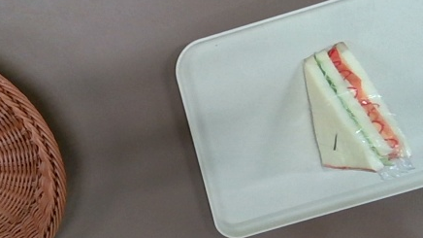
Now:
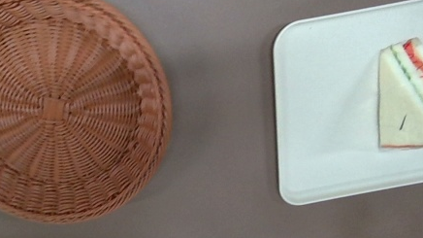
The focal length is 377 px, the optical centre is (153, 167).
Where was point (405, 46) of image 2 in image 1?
[329, 53]
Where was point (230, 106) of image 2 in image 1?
[142, 140]
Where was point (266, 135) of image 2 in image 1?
[189, 167]
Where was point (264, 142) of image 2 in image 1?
[189, 174]
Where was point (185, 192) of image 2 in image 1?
[112, 236]
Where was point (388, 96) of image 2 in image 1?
[319, 111]
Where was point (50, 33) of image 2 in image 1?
out of view
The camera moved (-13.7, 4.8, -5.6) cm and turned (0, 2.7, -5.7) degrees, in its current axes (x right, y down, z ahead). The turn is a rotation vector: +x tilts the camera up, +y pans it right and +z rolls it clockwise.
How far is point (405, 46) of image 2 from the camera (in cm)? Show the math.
Same point in image 1: (329, 53)
Lens distortion: small
Corrected for the turn = (329, 53) rotated by (0, -2.7, 5.7) degrees = (318, 72)
Parallax in x = 318 - 405 = -87 px
Pixels from centre = 318 - 153 = 165 px
Depth = (focal length · move right - pixels from centre · move ahead) / parallax = (377 · (-13.7) - 165 · (-5.6)) / (-87) = (-5164.9 - (-924)) / (-87) = -4240.9 / (-87) = 48.7 cm
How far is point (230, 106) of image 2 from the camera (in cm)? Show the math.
Same point in image 1: (142, 140)
Lens distortion: small
Corrected for the turn = (142, 140) rotated by (0, -2.7, 5.7) degrees = (127, 138)
Parallax in x = 127 - 230 = -103 px
Pixels from centre = 127 - 153 = -26 px
Depth = (focal length · move right - pixels from centre · move ahead) / parallax = (377 · (-13.7) - (-26) · (-5.6)) / (-103) = (-5164.9 - 145.6) / (-103) = -5310.5 / (-103) = 51.6 cm
